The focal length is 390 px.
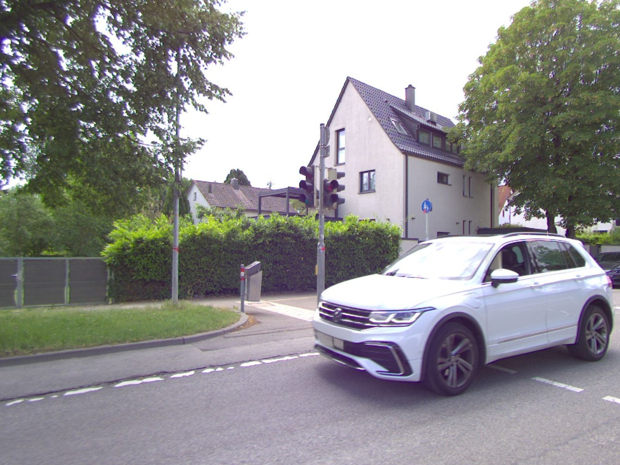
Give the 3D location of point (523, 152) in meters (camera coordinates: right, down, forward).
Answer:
(11.05, -3.99, 20.62)

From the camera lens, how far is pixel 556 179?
19.6 meters

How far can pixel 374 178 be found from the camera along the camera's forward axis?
2213 centimetres

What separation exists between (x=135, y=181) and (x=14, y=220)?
2265 centimetres

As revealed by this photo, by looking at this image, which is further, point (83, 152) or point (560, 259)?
point (83, 152)

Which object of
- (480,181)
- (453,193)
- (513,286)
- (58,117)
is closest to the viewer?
(513,286)

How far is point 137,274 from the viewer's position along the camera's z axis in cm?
1311

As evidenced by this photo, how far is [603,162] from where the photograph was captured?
2311cm

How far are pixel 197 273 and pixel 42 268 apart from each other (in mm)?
4768

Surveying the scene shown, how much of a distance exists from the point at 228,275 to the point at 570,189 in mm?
17311

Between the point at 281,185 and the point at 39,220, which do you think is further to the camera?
the point at 39,220

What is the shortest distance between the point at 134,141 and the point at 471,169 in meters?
22.7

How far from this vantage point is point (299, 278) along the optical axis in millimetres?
14276

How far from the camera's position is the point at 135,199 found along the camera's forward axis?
861cm

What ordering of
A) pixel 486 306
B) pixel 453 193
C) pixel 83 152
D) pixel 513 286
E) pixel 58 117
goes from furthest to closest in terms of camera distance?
pixel 453 193
pixel 83 152
pixel 58 117
pixel 513 286
pixel 486 306

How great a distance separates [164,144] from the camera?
8259 mm

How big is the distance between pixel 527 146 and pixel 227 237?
1677cm

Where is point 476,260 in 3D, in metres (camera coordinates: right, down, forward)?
(2.75, 0.45, 6.58)

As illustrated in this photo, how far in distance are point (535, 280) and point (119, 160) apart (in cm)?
720

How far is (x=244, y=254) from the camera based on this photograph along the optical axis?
13794mm

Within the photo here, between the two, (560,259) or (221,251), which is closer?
(560,259)

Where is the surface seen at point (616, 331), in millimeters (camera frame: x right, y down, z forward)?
(4385, 1371, 5718)

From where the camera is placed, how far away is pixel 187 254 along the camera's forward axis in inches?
530
